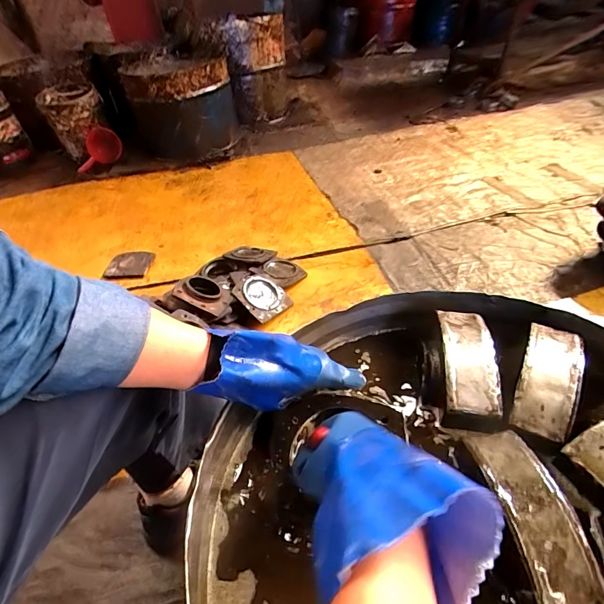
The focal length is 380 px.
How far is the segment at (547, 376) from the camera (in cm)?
44.4
